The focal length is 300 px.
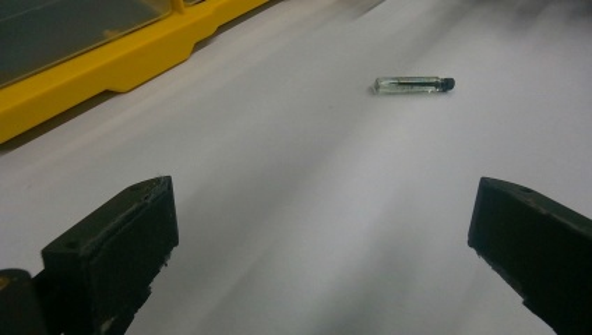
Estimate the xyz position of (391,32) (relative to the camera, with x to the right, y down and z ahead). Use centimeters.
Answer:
(7.7, -10.9, 24.3)

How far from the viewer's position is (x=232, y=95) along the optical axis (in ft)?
0.631

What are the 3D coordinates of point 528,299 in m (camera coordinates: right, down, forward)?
(0.056, 0.032, 0.073)

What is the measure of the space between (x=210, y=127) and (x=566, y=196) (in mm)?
199

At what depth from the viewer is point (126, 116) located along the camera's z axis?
0.584ft

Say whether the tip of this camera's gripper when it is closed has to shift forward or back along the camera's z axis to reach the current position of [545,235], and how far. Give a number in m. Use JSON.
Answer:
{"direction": "back", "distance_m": 0.045}

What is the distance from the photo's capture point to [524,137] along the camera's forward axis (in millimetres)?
184

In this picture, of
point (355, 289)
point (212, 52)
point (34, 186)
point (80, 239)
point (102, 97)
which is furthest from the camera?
point (212, 52)

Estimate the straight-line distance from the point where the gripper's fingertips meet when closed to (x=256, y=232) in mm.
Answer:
45

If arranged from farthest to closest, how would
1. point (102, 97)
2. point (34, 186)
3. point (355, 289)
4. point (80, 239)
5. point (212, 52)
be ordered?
point (212, 52) → point (102, 97) → point (34, 186) → point (355, 289) → point (80, 239)

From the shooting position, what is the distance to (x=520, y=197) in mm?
75

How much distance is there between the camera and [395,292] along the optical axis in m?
0.128

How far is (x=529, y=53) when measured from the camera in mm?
237

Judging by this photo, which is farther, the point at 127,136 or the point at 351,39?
the point at 351,39

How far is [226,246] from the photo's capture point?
0.136m

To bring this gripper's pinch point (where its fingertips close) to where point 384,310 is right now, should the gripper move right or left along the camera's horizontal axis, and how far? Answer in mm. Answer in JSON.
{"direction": "right", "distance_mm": 27}

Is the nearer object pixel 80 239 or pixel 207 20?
pixel 80 239

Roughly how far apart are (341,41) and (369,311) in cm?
19.1

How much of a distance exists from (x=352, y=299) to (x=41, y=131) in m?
0.187

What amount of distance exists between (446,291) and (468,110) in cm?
12.1

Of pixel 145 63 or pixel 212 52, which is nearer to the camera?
pixel 145 63

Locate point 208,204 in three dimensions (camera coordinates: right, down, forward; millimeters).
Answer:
(-43, 18, 148)

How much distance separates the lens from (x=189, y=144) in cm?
16.8

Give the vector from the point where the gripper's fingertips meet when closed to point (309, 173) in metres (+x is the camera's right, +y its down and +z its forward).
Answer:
(-0.003, -0.004, 0.048)

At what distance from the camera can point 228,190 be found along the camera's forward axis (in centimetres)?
15.3

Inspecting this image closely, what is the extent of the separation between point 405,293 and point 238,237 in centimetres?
7.7
